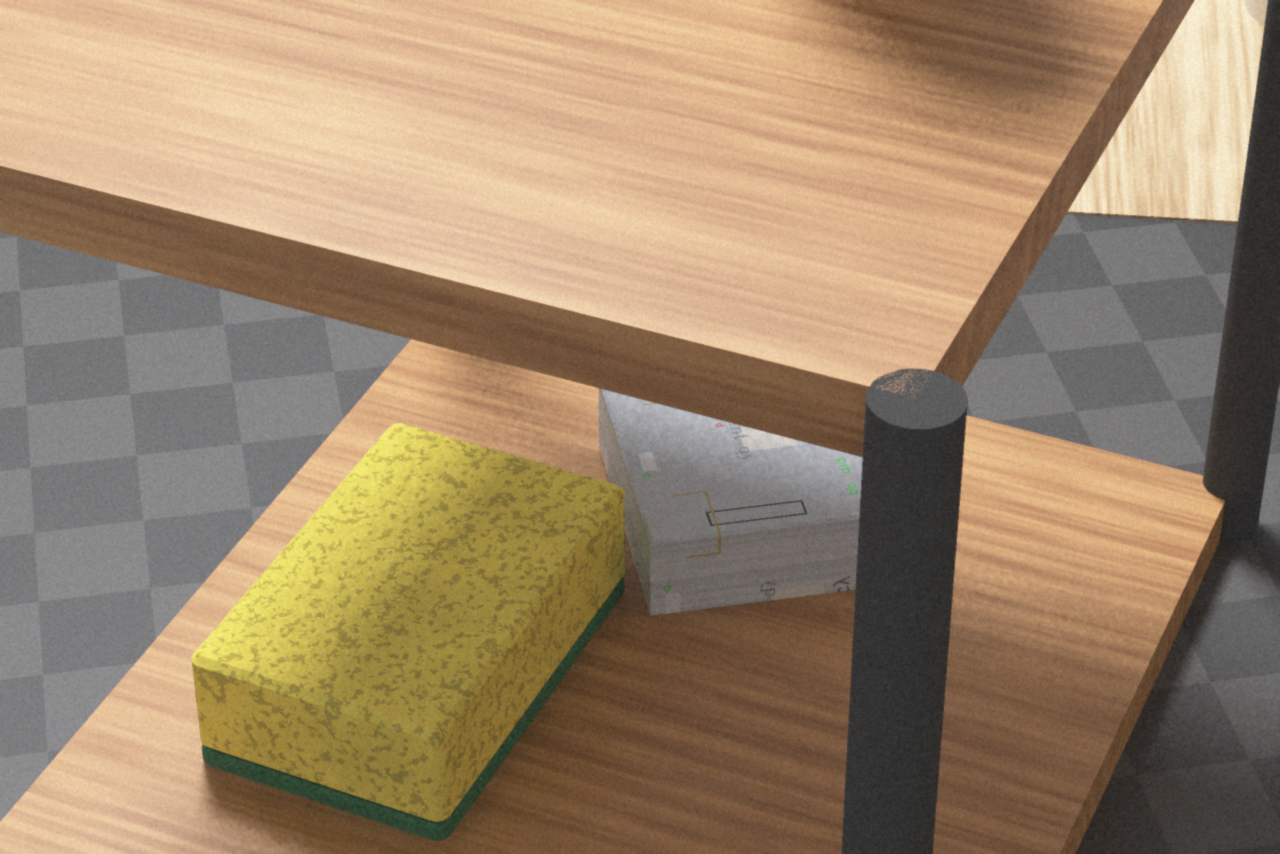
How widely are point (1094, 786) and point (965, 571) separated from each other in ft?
0.295

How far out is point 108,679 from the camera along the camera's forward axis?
900mm

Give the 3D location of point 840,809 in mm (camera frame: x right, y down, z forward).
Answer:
(53, 101, 835)

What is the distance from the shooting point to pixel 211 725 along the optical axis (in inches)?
32.95

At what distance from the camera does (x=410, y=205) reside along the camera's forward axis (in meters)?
0.614

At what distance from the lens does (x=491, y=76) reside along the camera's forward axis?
2.140ft

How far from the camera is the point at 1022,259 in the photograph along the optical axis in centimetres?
61.4

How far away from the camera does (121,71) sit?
25.74 inches

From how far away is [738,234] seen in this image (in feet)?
1.987

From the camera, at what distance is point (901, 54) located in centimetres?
65.9

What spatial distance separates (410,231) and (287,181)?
0.101ft

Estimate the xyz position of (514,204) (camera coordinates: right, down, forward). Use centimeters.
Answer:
(-2.4, -4.3, 61.4)

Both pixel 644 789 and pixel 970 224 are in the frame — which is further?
pixel 644 789

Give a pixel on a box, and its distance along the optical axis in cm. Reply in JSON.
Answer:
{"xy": [728, 508], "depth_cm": 89.2}

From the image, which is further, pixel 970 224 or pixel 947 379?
pixel 970 224

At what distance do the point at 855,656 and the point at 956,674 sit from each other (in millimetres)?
285

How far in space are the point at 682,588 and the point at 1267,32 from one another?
0.221 meters

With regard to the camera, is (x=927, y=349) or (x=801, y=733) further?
(x=801, y=733)
